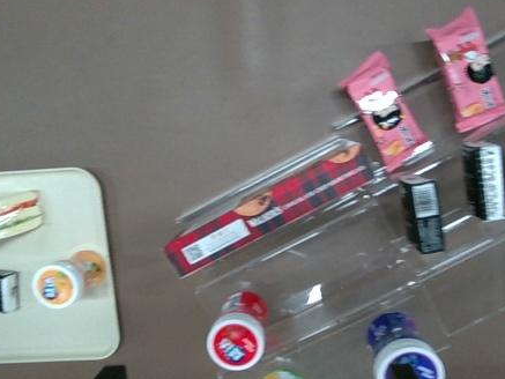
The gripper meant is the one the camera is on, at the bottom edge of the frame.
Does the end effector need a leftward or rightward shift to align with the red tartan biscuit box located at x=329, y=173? right
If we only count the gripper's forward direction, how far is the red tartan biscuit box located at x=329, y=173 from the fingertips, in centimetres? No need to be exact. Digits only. 32
